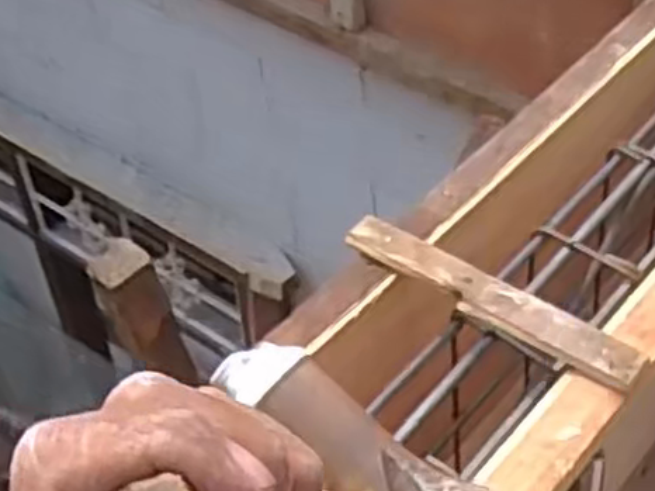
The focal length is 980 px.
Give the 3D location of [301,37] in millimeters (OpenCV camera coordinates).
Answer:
(-45, -419, 2103)

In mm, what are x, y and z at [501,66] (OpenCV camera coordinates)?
(287, -293, 1632)

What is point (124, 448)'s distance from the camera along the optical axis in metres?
0.193

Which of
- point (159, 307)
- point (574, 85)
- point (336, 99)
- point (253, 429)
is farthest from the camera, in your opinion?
point (336, 99)

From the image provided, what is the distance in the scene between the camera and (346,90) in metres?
2.129

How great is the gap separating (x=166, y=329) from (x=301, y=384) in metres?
0.238

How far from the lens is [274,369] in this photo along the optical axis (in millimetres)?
829

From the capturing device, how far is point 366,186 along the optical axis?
7.292 ft

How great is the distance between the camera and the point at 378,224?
100.1cm

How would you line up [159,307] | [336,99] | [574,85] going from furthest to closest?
[336,99]
[574,85]
[159,307]

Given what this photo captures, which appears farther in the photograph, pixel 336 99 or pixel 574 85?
pixel 336 99

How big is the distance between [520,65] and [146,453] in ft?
4.902

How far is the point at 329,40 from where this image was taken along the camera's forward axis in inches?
78.99

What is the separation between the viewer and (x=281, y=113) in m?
2.364

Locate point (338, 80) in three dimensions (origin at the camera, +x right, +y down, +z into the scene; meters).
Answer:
(0.029, -0.339, 2.126)

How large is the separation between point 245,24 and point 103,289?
54.72 inches

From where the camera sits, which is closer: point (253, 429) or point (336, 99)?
point (253, 429)

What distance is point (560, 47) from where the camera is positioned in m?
1.550

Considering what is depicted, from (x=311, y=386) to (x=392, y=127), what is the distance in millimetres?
1313

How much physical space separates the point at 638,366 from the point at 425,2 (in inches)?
39.55

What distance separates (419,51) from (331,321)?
0.925 metres

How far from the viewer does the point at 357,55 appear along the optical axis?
75.50 inches
